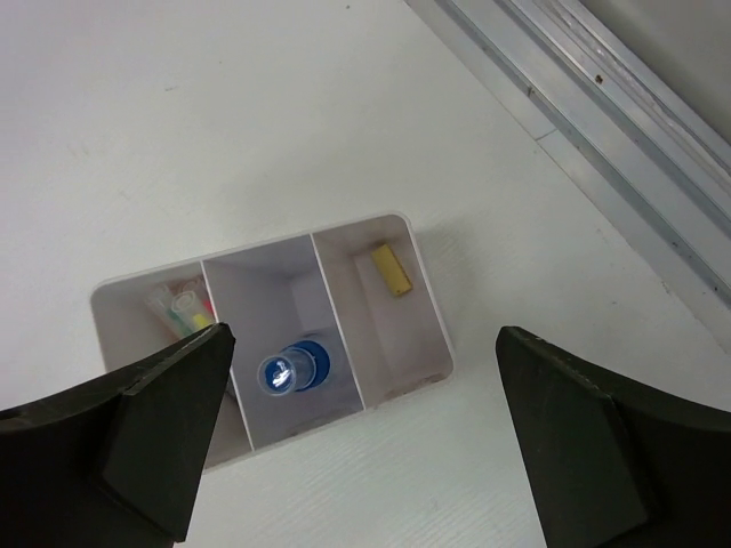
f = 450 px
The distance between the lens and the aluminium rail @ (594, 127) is 31 cm.
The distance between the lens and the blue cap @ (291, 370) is 18 cm.
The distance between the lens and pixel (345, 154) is 32 cm.
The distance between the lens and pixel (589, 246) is 29 cm.
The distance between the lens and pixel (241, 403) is 20 cm.
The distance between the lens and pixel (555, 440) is 10 cm.
